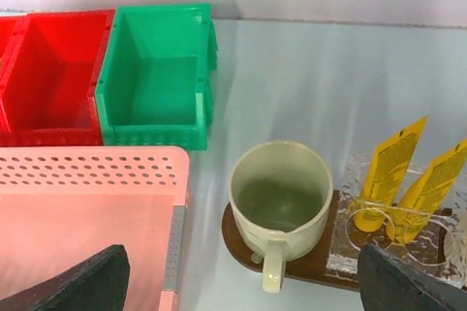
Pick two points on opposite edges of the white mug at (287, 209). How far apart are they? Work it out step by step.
True size ~ 10.3 cm
Edges: (260, 144), (306, 253)
Size in pixels = sqrt((306 - 260)**2 + (253 - 144)**2) = 118 px
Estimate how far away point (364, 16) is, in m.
0.58
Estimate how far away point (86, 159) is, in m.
0.43
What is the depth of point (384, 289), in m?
0.12
